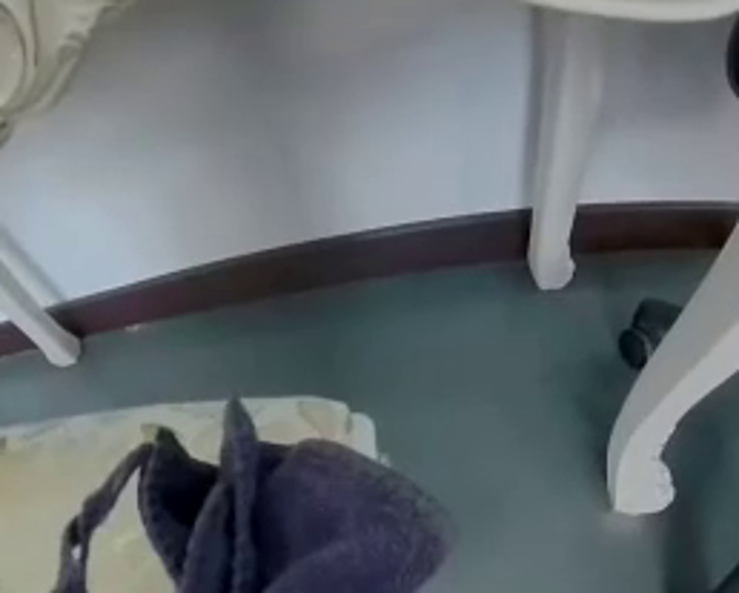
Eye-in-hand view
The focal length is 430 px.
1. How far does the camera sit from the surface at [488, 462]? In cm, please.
I'd say 57.1 cm.
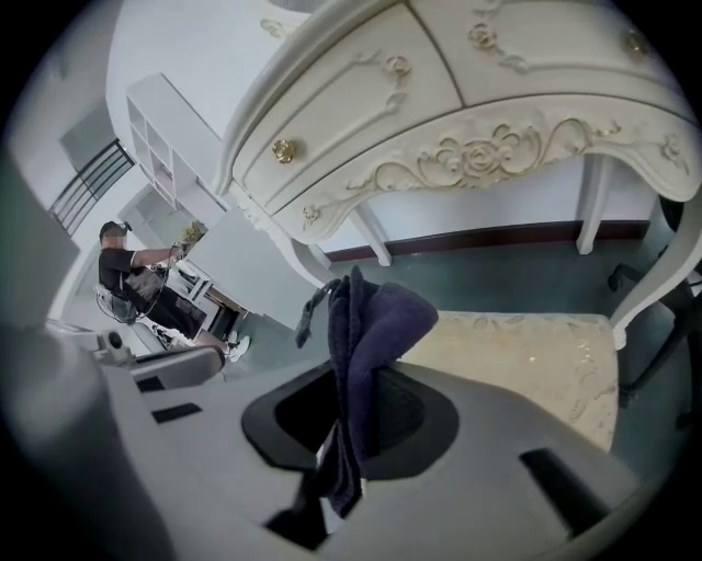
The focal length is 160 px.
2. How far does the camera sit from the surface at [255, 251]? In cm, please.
I'd say 84.8 cm.
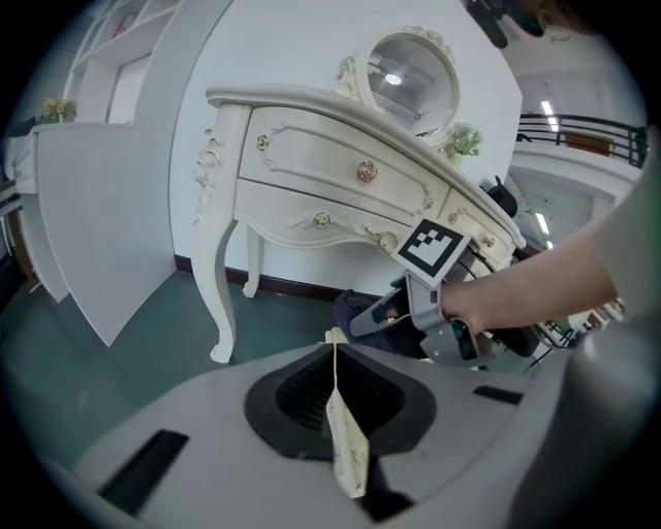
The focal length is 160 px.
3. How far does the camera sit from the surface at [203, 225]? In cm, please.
I'd say 23.6 cm.
